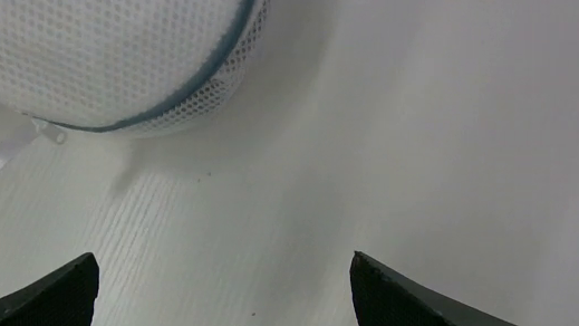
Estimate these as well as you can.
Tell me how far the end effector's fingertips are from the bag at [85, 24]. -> Distance from the claw tips to the bag is estimated at 11.7 cm.
